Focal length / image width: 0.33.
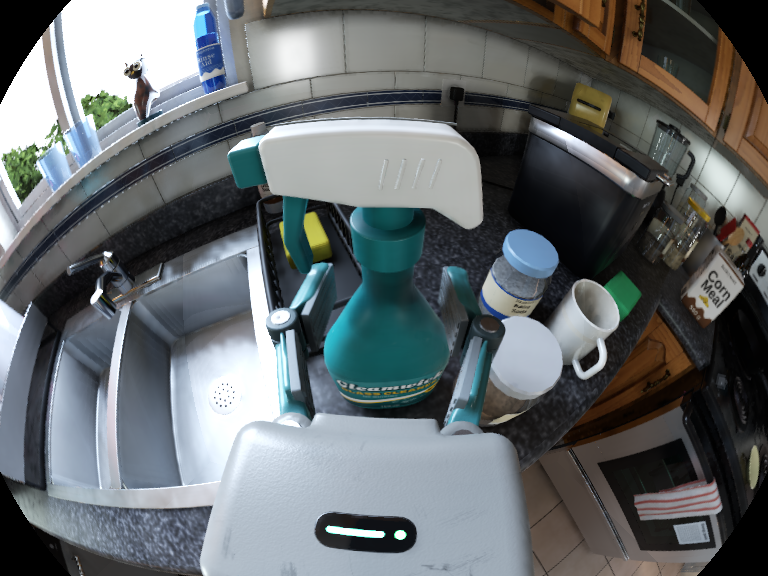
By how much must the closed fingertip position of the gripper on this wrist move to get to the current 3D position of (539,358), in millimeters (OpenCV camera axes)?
(126, 54, 41)

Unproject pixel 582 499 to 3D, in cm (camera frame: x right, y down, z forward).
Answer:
(82.8, 88.2, 56.9)

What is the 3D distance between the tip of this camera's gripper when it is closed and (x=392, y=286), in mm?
13

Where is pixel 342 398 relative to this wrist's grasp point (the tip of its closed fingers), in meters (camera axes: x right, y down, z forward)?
(-0.049, 0.123, 0.136)

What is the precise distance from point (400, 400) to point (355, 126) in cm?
23.3

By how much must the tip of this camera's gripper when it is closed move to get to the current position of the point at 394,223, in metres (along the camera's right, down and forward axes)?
(0.003, -0.029, -0.038)

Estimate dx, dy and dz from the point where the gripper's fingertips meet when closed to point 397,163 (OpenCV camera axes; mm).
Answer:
(3, -44, -59)

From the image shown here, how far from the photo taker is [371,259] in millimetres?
108

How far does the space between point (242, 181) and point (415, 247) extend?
0.074 metres

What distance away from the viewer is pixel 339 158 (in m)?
0.074

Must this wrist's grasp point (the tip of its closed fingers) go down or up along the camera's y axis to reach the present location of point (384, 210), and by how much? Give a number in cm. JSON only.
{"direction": "up", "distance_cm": 3.3}

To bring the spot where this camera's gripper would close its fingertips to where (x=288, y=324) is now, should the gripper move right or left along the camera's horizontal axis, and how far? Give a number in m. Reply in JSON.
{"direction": "left", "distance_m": 0.040}

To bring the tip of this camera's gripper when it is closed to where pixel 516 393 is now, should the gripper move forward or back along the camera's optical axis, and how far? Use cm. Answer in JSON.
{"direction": "forward", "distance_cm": 2.9}

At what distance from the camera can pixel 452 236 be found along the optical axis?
0.452 m

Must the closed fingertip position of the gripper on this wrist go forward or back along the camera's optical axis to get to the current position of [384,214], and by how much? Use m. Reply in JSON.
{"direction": "back", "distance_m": 0.042}

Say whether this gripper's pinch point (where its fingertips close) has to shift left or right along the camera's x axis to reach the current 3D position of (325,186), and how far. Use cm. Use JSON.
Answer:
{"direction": "left", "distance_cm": 2.2}

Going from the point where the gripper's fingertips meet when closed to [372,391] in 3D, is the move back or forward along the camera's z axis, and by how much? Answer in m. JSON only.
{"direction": "forward", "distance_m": 0.068}

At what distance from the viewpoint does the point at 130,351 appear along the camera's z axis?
310 millimetres

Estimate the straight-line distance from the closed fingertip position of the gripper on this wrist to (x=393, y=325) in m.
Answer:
0.019

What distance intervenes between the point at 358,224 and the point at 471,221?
47 mm
